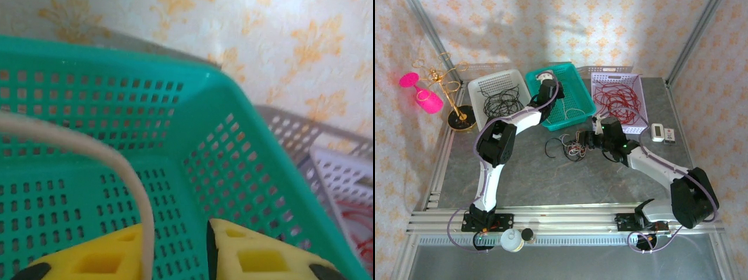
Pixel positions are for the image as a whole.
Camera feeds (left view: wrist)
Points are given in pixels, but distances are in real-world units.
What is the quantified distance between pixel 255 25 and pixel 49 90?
0.183m

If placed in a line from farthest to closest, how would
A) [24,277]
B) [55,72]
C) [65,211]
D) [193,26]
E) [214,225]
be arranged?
[193,26] > [65,211] > [55,72] > [214,225] > [24,277]

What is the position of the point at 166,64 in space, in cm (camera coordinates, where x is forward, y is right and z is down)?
(22.7, -1.7, -6.3)

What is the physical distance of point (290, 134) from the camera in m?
0.362

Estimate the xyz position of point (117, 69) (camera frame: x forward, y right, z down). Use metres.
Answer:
(0.210, -0.053, -0.054)

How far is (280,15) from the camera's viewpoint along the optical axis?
0.243 metres

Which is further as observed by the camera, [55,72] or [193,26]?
[193,26]

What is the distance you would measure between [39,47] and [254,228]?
8.08 inches

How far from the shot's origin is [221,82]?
0.842 ft

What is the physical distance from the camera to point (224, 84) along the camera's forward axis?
0.839 feet

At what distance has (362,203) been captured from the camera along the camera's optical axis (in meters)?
0.368

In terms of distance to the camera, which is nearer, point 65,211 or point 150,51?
point 65,211

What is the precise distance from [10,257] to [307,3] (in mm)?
302

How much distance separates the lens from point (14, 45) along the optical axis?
171 mm

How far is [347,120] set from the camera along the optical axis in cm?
35.2

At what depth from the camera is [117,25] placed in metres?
0.237

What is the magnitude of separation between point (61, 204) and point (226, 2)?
216 millimetres
